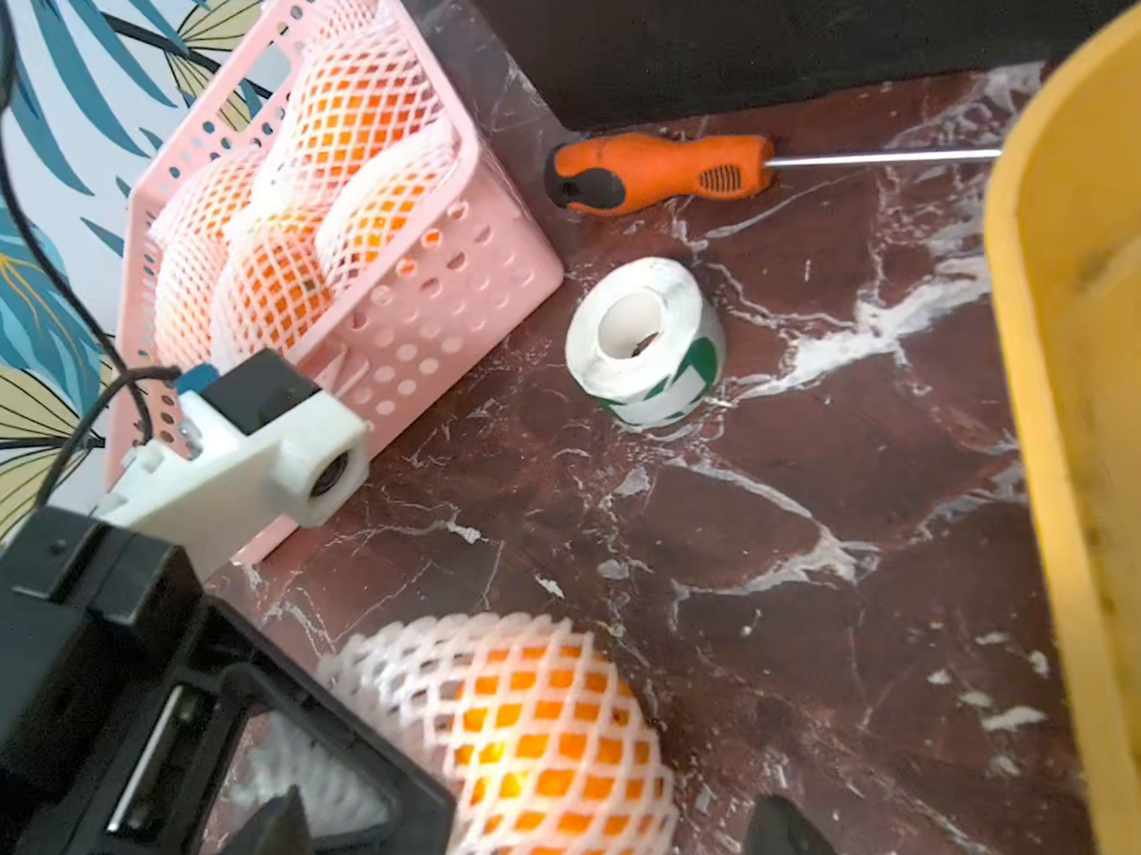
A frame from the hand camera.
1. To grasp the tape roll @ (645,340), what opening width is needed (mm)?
51 millimeters
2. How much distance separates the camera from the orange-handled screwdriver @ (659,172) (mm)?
257 millimeters
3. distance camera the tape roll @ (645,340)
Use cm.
23.3 centimeters
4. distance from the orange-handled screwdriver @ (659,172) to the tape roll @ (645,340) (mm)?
73 millimeters
